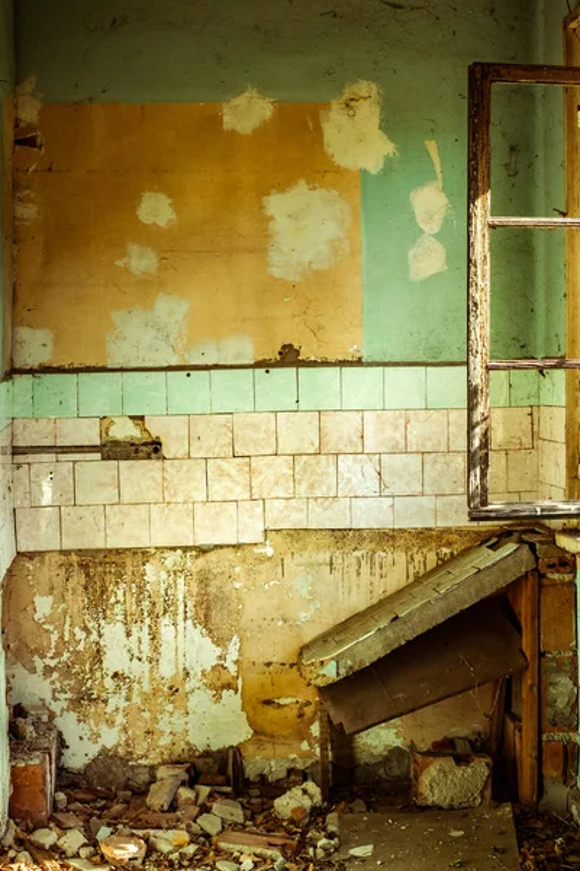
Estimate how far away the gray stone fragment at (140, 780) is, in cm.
409.8
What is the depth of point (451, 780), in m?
3.820
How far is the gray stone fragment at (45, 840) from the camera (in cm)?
354.9
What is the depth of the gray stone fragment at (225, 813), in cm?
378.5
